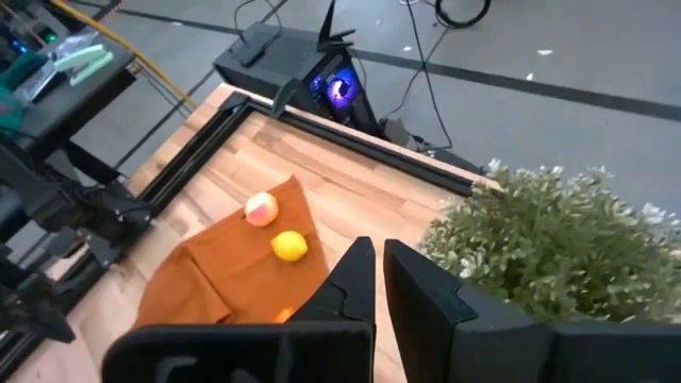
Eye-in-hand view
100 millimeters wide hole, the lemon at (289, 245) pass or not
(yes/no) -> yes
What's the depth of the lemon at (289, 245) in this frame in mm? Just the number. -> 490
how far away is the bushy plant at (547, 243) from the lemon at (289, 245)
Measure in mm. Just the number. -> 342
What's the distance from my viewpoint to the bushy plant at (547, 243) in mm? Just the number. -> 214
